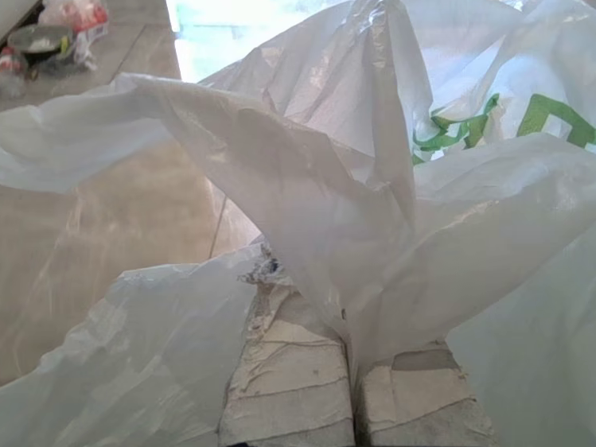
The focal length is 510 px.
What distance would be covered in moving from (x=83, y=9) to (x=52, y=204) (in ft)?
2.531

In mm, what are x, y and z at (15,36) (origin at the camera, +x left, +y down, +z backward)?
(808, -536, -1450)

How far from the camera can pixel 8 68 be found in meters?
1.383

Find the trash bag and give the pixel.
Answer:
[490, 264]

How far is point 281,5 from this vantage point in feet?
5.745

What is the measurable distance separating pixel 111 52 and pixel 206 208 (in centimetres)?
77.4

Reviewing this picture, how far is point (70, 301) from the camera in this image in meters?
0.914

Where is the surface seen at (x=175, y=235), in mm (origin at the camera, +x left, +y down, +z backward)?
(245, 24, -1022)

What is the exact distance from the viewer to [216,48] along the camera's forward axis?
1.554 m

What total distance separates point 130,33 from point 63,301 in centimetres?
103.9

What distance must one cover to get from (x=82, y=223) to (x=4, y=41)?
0.840 m

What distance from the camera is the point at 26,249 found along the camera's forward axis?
39.39 inches

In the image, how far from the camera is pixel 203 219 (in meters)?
1.053

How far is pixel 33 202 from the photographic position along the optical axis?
1.092 meters

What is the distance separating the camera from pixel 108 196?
110.2cm
